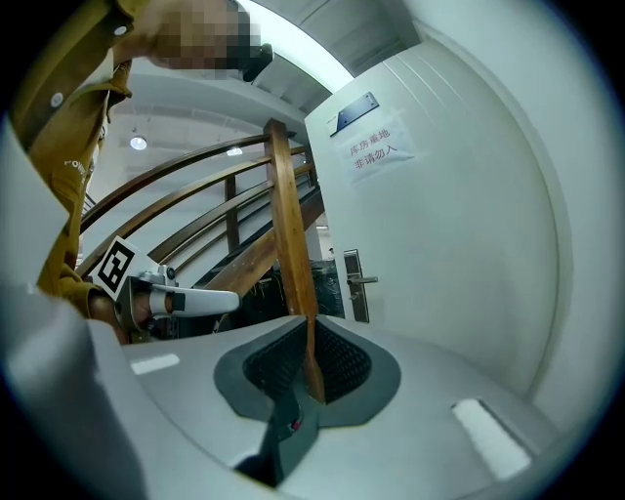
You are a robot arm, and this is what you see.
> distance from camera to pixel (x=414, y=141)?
~41.6cm
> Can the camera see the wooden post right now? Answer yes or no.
yes
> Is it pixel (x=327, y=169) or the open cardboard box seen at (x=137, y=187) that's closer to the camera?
This image doesn't seem to have an open cardboard box in it.
